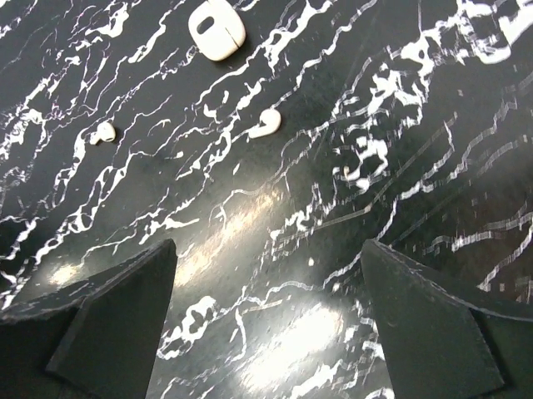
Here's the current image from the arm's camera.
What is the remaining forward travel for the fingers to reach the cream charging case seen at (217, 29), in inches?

About 8.5in

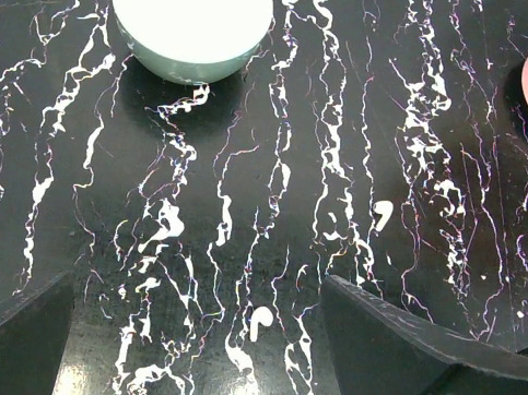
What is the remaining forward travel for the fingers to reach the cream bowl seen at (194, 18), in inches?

About 14.9in

